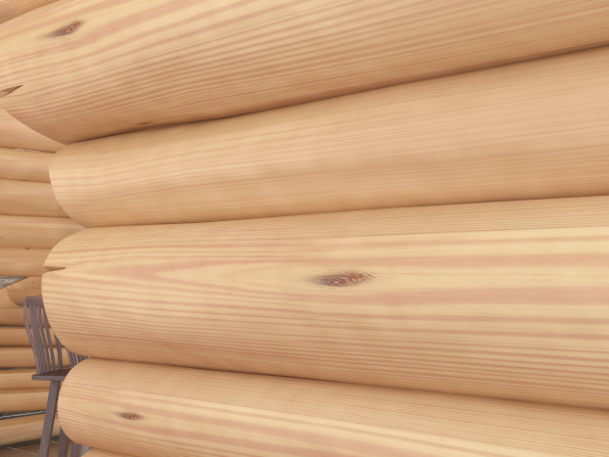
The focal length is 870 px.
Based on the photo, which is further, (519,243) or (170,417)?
(170,417)

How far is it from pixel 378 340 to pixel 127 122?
1.35 meters

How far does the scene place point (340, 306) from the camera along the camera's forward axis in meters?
2.05

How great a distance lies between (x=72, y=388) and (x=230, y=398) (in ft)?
2.53

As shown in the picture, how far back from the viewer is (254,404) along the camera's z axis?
2321 millimetres

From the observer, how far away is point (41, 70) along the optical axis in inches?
118

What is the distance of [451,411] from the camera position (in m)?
1.94

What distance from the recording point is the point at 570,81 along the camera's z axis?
5.98 feet

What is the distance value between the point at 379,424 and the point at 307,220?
58cm

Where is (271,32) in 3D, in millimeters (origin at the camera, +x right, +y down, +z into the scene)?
(-84, -503, 2257)

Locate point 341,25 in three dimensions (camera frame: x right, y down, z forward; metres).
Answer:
(0.09, -0.49, 2.11)

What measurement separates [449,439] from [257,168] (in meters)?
0.95

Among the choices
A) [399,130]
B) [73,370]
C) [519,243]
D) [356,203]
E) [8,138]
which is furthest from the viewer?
[8,138]

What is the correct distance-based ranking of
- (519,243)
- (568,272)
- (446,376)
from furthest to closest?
(446,376) > (519,243) > (568,272)

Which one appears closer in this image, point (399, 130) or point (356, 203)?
point (399, 130)

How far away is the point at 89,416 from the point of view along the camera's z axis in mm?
2812

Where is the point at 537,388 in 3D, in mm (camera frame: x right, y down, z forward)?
(487, 336, 1792)

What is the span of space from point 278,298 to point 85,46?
1156 millimetres

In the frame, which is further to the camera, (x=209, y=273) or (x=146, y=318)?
(x=146, y=318)

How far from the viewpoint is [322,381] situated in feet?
7.51

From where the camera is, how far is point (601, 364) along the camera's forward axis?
163cm

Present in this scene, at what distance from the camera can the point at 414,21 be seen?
78.0 inches

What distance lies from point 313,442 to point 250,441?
0.76 feet
